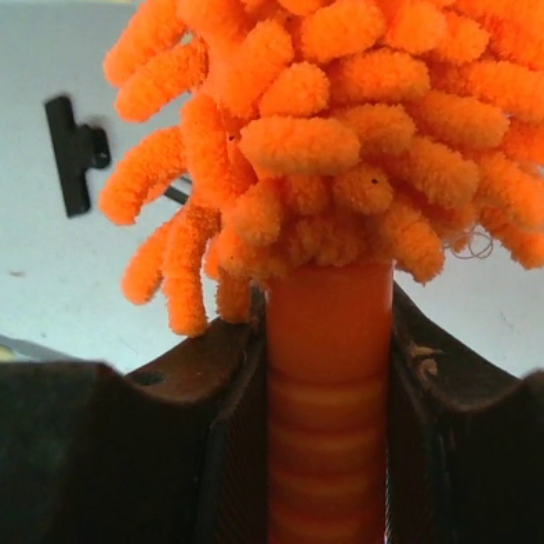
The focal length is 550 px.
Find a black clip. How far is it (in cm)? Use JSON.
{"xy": [82, 149], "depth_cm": 43.8}
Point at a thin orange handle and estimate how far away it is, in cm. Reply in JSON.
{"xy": [327, 316], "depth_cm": 9.2}
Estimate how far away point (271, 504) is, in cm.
10.3
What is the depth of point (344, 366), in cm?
9.4
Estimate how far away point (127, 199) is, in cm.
9.4
